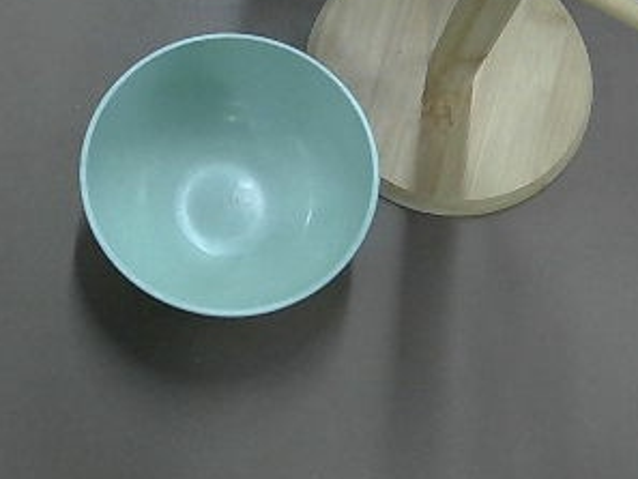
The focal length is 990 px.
<question>Please work out how wide the pale green bowl is.
1: 9.2 inches
2: 5.3 inches</question>
<answer>2: 5.3 inches</answer>
<question>Please tell me the depth of the pale green bowl as seen from the camera.
1: 31.5 inches
2: 19.6 inches
3: 50.8 inches</question>
<answer>2: 19.6 inches</answer>
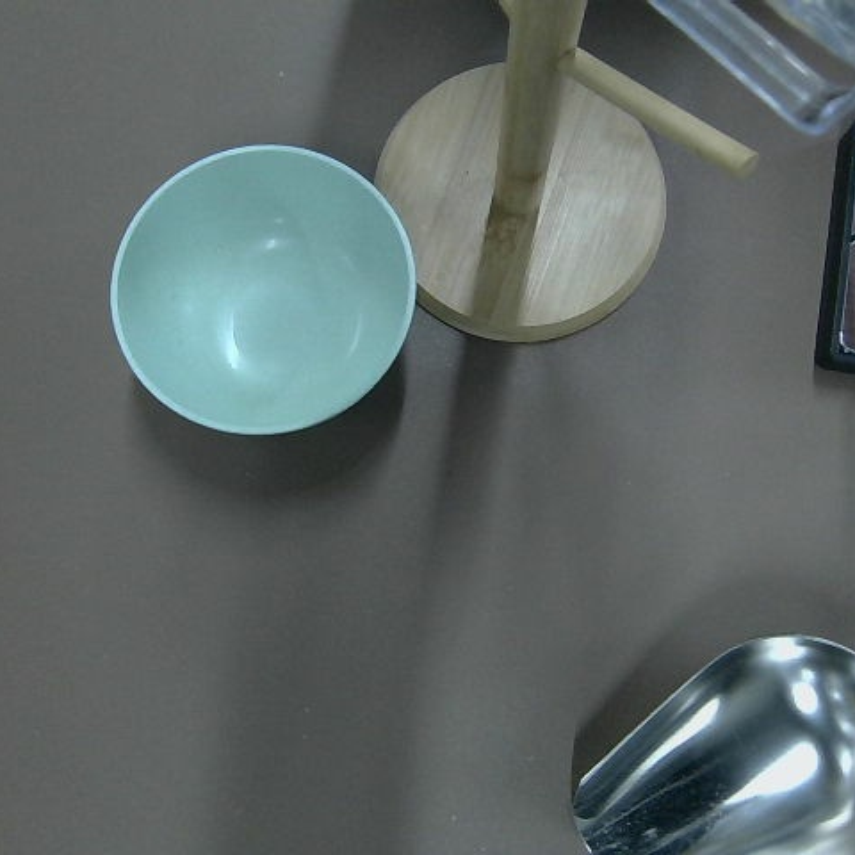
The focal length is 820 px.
<question>Please tell me the depth of the pale green bowl as seen from the camera.
1: 3.5 inches
2: 34.9 inches
3: 16.2 inches
4: 7.5 inches</question>
<answer>3: 16.2 inches</answer>
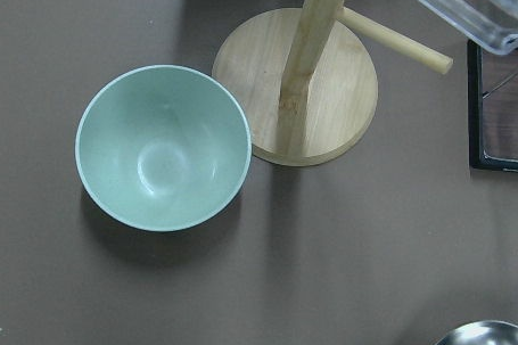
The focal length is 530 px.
<question>Please tell me the depth of the pale green bowl as seen from the camera.
1: 17.8 inches
2: 9.4 inches</question>
<answer>1: 17.8 inches</answer>
